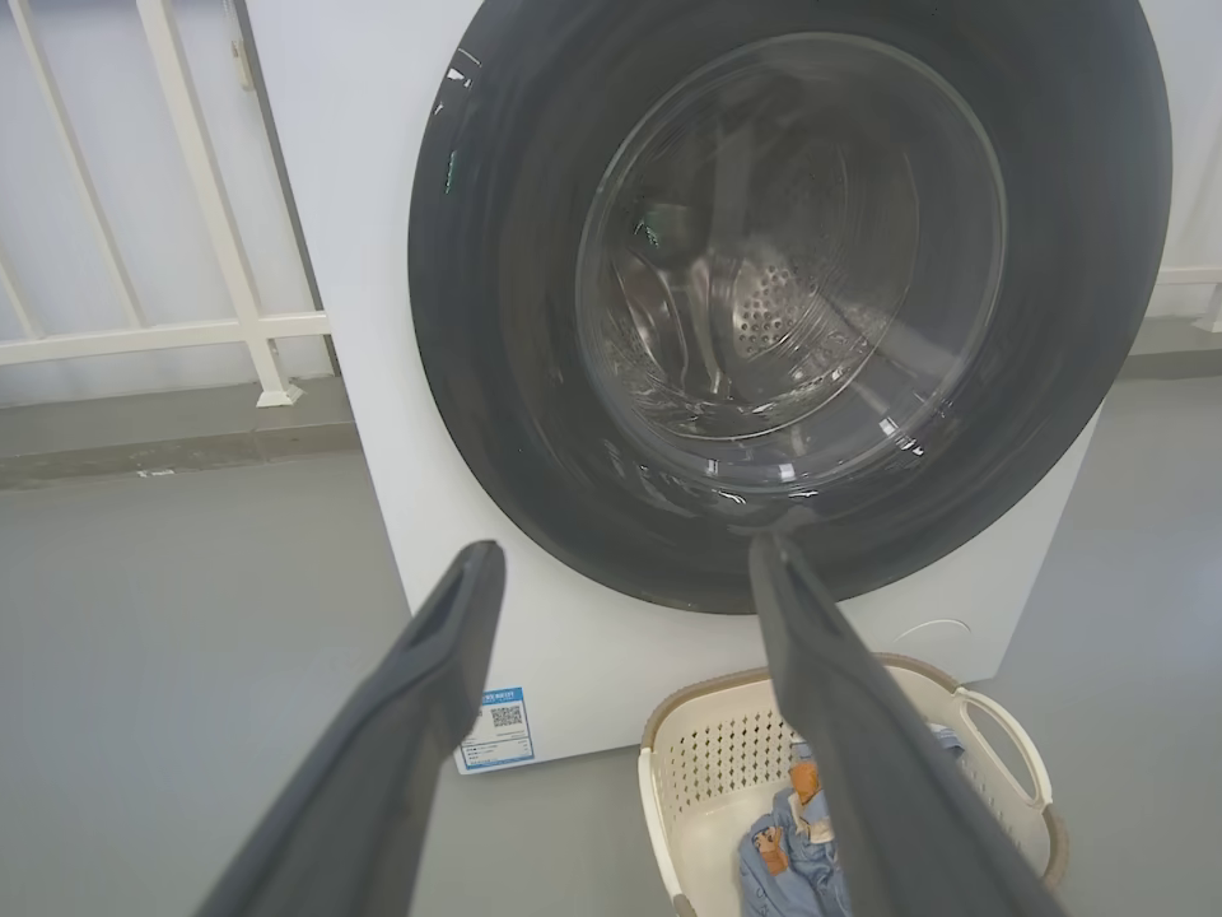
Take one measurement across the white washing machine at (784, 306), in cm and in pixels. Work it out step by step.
Physical span ≈ 52.0 cm
Edges: (348, 389), (1163, 236)
Span in the image = √((1163 − 348)² + (389 − 236)²) = 829 px
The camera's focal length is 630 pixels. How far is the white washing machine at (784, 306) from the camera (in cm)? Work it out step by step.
Distance = focal length × physical span ÷ span in the image = 630 × 52.0 ÷ 829 = 39.5 cm
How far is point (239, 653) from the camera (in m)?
0.749
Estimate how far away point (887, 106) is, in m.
0.377
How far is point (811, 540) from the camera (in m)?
0.482
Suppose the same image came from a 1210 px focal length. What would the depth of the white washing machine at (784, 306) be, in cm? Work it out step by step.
Distance = focal length × physical span ÷ span in the image = 1210 × 52.0 ÷ 829 = 75.9 cm
